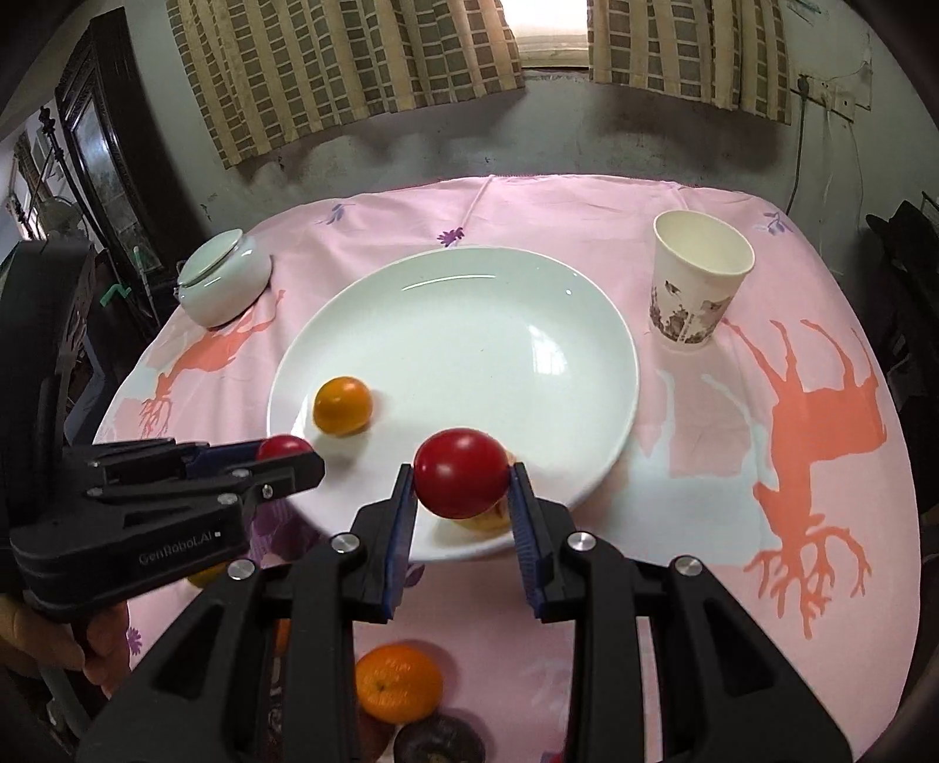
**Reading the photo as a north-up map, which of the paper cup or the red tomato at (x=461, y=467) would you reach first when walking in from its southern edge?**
the red tomato

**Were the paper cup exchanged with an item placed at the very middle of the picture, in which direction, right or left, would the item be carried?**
right

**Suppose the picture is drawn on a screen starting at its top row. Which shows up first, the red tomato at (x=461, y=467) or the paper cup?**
the paper cup

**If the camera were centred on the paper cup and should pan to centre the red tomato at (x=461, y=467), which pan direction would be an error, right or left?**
right

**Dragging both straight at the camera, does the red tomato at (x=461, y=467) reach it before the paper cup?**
yes

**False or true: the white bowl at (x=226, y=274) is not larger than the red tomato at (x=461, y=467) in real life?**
false

